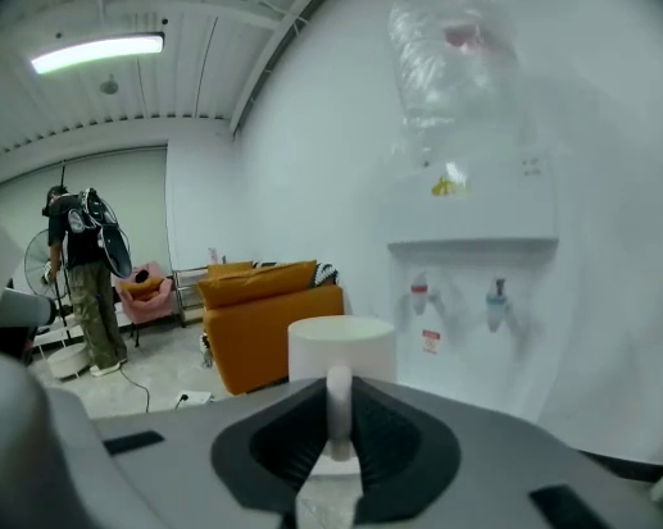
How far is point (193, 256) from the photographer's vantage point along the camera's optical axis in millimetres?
2319

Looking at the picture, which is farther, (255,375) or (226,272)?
(226,272)

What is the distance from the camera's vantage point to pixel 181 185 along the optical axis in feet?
7.342

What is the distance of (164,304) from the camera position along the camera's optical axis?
6.123 ft

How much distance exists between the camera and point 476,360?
0.234 metres

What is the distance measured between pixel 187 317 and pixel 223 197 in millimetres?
1694

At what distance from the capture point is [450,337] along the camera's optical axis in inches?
10.74

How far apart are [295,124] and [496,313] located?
5.235ft

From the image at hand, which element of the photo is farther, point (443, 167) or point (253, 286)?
point (253, 286)

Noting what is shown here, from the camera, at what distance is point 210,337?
0.677 meters

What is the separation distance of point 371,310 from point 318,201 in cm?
68.9

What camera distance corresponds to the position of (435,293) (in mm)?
285

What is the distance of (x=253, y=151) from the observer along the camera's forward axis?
204.9 cm

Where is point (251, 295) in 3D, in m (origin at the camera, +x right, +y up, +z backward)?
(-0.342, -0.128, -0.794)

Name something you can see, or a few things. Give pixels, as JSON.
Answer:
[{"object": "cup", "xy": [341, 342]}, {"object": "person", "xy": [82, 278]}]

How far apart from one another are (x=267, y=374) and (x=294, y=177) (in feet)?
4.108

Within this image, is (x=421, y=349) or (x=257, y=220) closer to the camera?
(x=421, y=349)

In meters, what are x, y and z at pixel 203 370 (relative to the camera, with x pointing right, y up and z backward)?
(-0.932, -0.743, -1.128)
